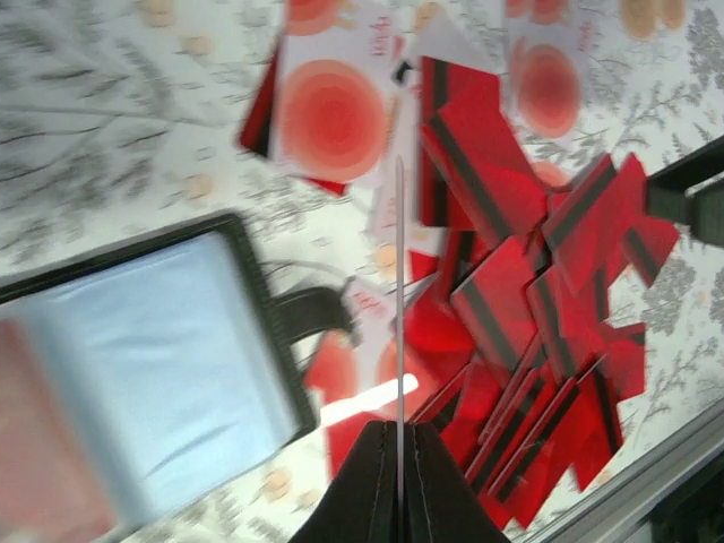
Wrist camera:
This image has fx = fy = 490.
> Judge whether the card holder near (103, 385) lies more than 11 centimetres away from the camera.
yes
> Please identify which of the surface at (274, 120) and the surface at (438, 285) is nearest the camera.
surface at (274, 120)
> Could you estimate how far the red disc near (332, 113) is from the camera? Report lengths in centimetres. Leave out the unit.
22.2
> Any idea how far the card holder near (103, 385) is from the surface at (401, 195)? Report lengths in centimetres. Leave out the unit.
14.9
> The surface at (272, 518) is how far from the camera? Report lengths in centimetres. Leave out the unit.
22.5
> what is the distance from camera to the surface at (345, 339) minus the distance to the surface at (145, 472)
Report lengths in centimetres. Leave out the unit.
4.5
> Let me know the depth of the surface at (401, 195). Report lengths in centimetres. Leave out the unit.
24.0
> Find out if the surface at (466, 362) is farther than 17 centimetres from the camera
yes
